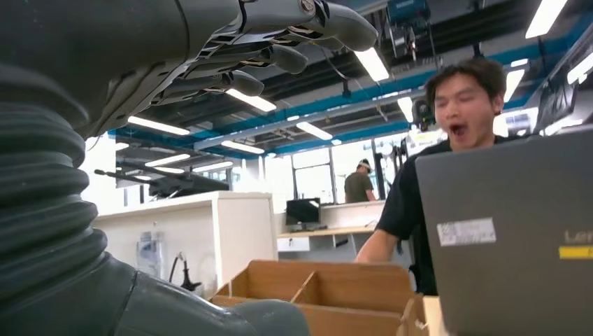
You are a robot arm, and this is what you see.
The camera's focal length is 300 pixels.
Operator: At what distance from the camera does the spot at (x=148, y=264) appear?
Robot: 86.3 cm
